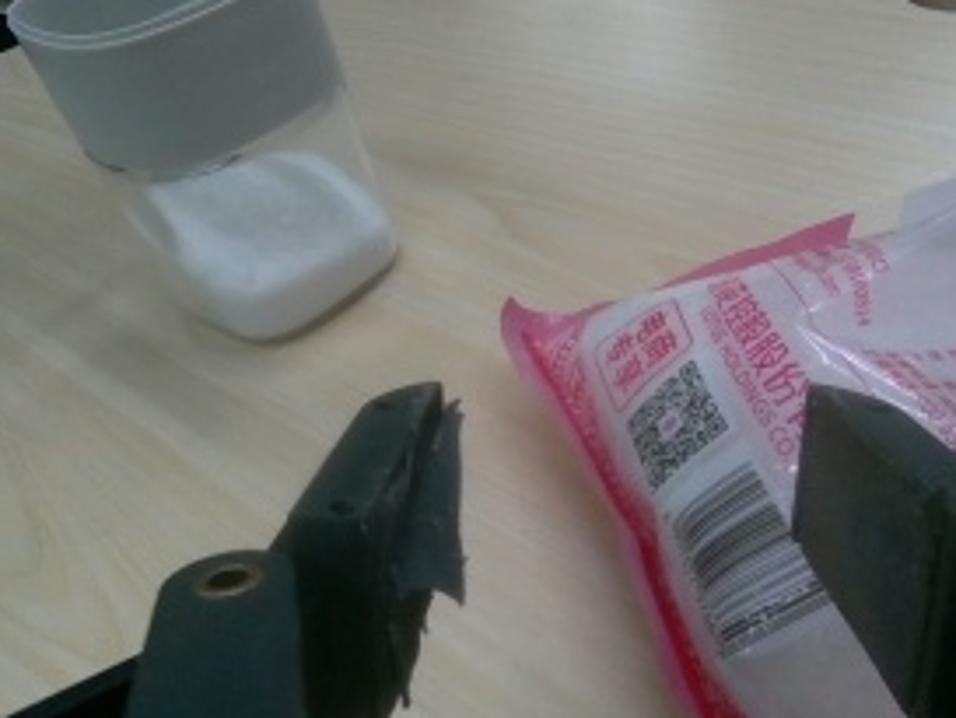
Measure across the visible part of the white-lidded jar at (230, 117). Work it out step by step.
Physical size ~ 7.2 cm
Endpoints: (123, 182), (333, 56)
Size in the image = sqrt((333 - 123)**2 + (182 - 56)**2) = 245 px
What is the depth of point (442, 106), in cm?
37.5
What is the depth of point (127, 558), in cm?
20.5
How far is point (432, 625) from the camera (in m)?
0.178
